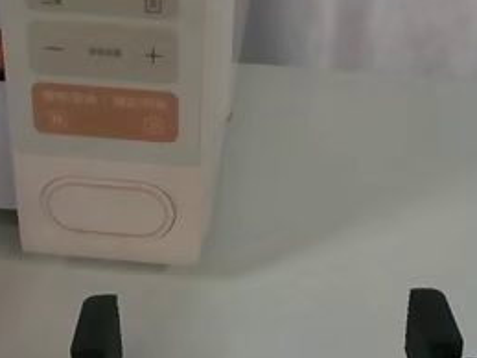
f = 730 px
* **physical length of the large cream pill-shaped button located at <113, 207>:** 6 cm
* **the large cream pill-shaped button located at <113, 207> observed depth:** 31 cm
